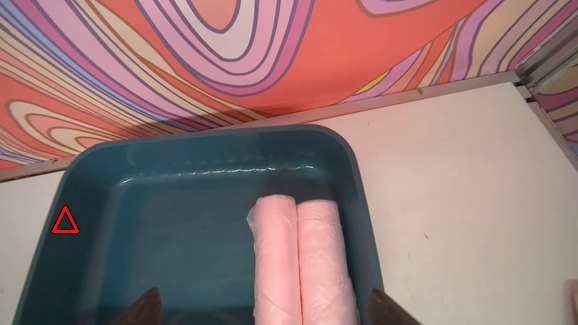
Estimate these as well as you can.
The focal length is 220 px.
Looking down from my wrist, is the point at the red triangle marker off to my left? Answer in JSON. {"estimate": true}
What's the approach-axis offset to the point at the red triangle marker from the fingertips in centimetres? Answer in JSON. {"estimate_cm": 15.6}
